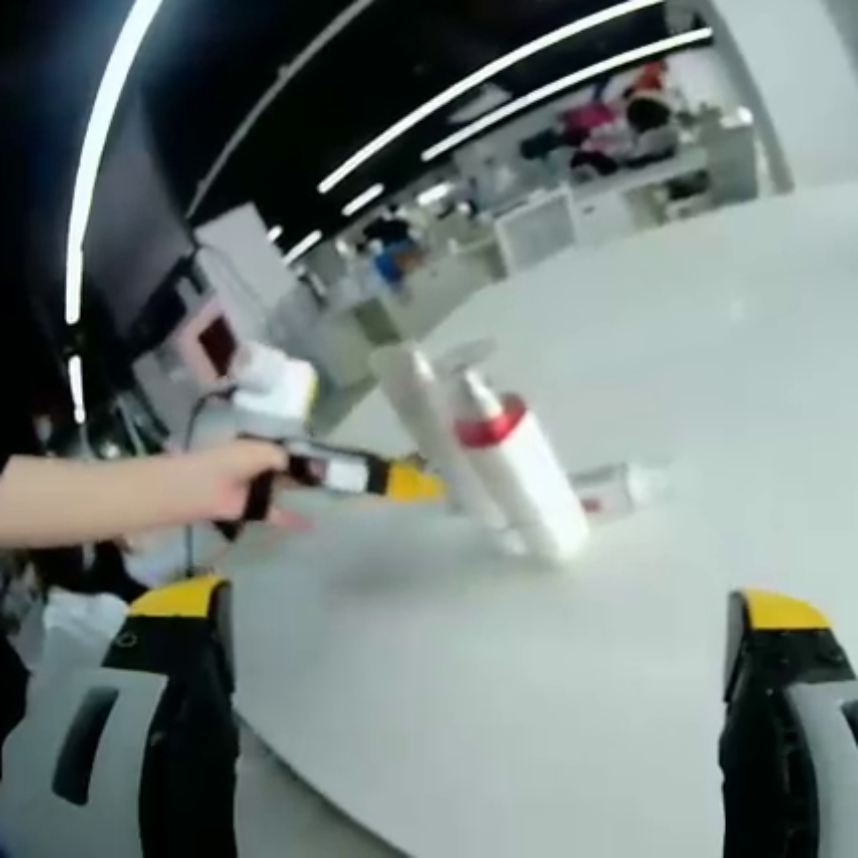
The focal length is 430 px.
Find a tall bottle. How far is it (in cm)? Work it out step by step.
Location: (507, 447)
Opposite edges: (484, 482), (548, 445)
Size in the image = sqrt((548 - 484)^2 + (482 - 445)^2) = 74 px
Actual size: about 4.5 cm
Depth = focal length * actual size / size in the image = 430 * 4.5 / 74 = 26.1 cm
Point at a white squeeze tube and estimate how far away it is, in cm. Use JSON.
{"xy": [404, 374], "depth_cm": 25.7}
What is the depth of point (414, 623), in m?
0.301
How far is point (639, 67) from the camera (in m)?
3.294
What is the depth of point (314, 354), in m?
3.934
